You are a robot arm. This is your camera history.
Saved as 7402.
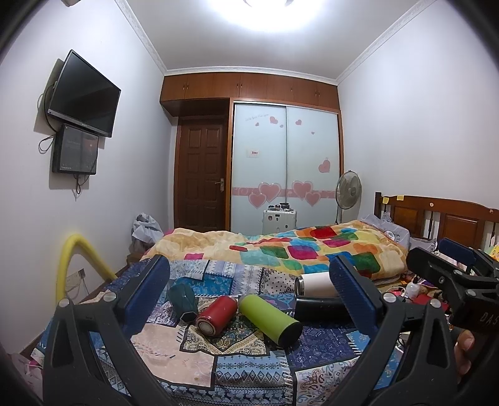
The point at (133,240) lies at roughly 5.5 ft from the camera.
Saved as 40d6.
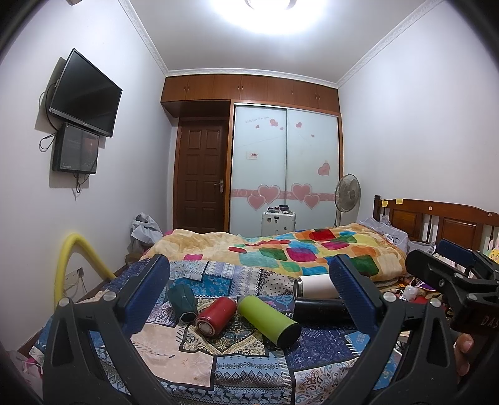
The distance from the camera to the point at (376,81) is 4.6 ft.
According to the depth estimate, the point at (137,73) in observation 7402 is 4.7 ft from the camera.
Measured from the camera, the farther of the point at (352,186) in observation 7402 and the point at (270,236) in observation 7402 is the point at (352,186) in observation 7402.
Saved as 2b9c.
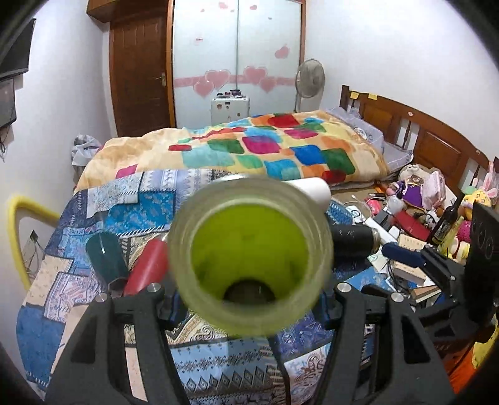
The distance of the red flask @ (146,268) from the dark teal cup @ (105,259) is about 0.3 ft.
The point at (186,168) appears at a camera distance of 1.9 ft.
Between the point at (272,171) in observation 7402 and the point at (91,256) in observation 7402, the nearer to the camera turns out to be the point at (91,256) in observation 7402.
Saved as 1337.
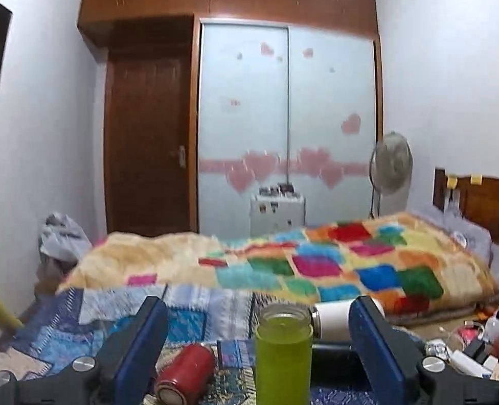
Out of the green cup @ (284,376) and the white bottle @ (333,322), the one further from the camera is the white bottle.
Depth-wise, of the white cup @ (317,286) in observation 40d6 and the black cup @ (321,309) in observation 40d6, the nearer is the black cup.
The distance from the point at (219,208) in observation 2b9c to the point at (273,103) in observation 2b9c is 7.5 ft.
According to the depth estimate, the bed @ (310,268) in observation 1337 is 3.3 ft from the camera.
